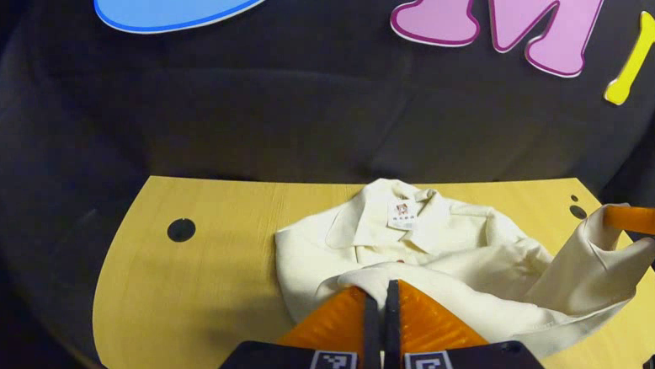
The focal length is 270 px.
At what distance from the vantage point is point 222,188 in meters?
0.498

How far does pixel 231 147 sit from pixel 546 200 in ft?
2.201

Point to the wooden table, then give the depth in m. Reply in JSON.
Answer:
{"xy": [183, 290], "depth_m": 0.338}

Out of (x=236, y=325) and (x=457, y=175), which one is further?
(x=457, y=175)

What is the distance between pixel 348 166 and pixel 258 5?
316 mm

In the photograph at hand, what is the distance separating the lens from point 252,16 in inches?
9.49

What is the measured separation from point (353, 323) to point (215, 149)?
0.391 metres

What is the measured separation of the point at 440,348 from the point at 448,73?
349 mm

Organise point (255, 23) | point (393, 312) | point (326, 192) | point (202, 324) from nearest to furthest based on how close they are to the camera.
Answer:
point (393, 312) → point (255, 23) → point (202, 324) → point (326, 192)

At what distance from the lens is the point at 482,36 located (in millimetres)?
249

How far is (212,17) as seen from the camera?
8.91 inches

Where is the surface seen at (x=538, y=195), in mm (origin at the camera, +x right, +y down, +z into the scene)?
(484, 40, 487)

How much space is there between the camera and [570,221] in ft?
1.374

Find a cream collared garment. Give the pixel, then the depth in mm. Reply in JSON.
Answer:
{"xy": [435, 248], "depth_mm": 397}

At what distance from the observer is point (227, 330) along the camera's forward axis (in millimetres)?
301

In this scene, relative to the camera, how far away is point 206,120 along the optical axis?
0.363m

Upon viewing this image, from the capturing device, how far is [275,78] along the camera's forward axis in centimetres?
31.3

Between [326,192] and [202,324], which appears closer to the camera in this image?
[202,324]

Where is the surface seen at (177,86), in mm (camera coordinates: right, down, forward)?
(-218, -143, 310)
